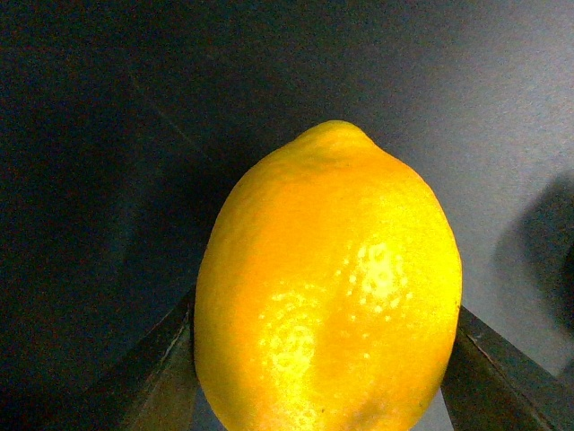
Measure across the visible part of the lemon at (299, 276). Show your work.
Actual size ≈ 5.7 cm
Edge pixels: (198, 276), (461, 276)
Apparent size = 461 − 198 = 263 px
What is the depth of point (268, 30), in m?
0.128
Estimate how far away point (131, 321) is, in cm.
14.7
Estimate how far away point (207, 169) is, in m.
0.136
